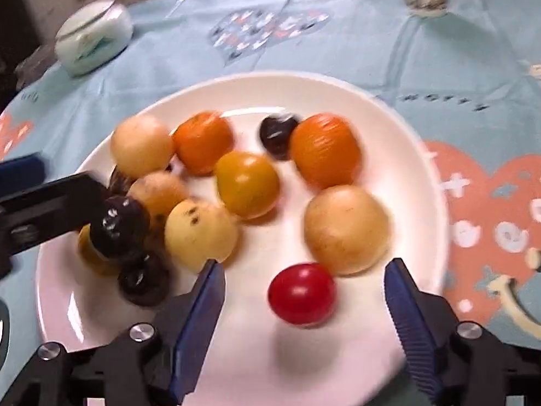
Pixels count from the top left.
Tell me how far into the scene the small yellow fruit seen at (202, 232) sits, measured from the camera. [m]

about 0.162 m

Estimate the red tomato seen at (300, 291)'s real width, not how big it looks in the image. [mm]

about 30 mm

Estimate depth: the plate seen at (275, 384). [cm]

about 13.8 cm

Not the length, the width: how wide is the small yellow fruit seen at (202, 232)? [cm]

about 3.8 cm

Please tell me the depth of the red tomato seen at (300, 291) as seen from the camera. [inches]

about 5.6 in

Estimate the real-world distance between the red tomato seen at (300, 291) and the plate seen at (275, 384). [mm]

about 50 mm

